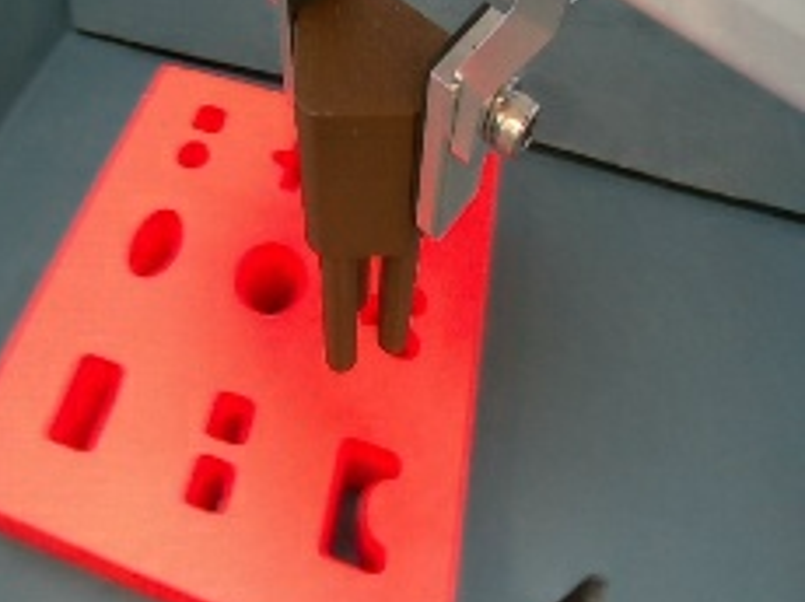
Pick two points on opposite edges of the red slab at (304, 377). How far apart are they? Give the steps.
Actual size ≈ 22.8 cm
Endpoints: (49, 271), (466, 445)
Apparent size = √((466 - 49)² + (445 - 271)²) = 452 px
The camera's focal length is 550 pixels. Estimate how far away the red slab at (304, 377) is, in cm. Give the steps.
Depth = focal length · actual size / apparent size = 550 · 22.8 / 452 = 27.7 cm
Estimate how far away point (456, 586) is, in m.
0.27
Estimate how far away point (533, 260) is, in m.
0.37
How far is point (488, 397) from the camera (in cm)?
32.1
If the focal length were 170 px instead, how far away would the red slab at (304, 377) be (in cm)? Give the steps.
Depth = focal length · actual size / apparent size = 170 · 22.8 / 452 = 8.6 cm
